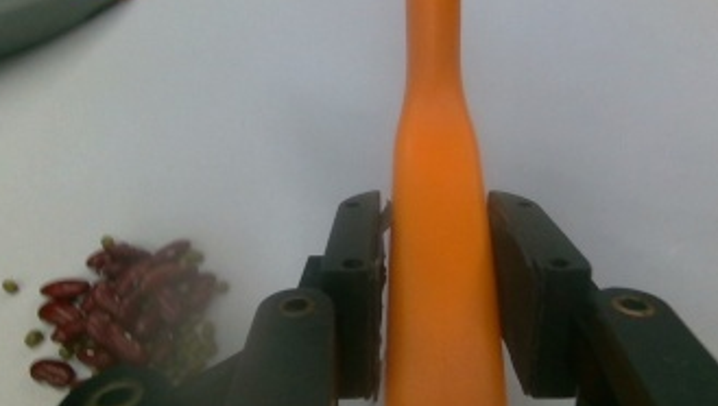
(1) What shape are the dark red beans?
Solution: Elongated ovals
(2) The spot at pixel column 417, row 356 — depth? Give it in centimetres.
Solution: From the viewpoint of this photo, the spot at pixel column 417, row 356 is 7.7 centimetres away.
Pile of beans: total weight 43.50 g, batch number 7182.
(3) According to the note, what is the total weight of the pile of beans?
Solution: The pile of beans weighs 43.50 g.
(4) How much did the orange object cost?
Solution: Can't tell from the photo
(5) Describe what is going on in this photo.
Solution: A black two-fingered gripper is around an orange handle that widens toward the bottom of the view. On the pale surface to the left is a loose pile of dark red beans and small green ones. Part of a dark, curved object shows in the top left corner.
